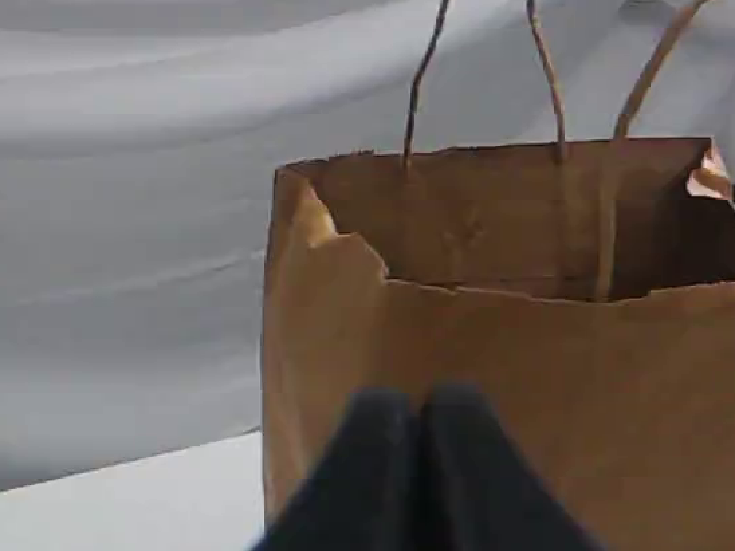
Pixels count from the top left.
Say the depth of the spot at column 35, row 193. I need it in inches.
I'd estimate 48.7 in.

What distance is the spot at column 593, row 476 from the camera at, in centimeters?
The camera is 35.8 cm from the spot at column 593, row 476.

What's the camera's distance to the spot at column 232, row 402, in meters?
Estimated at 1.474 m.

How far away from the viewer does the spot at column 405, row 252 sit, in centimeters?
The spot at column 405, row 252 sits about 51.5 cm away.

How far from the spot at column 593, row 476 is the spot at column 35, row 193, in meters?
Somewhere around 0.977 m.

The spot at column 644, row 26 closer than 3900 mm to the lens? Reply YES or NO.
YES.

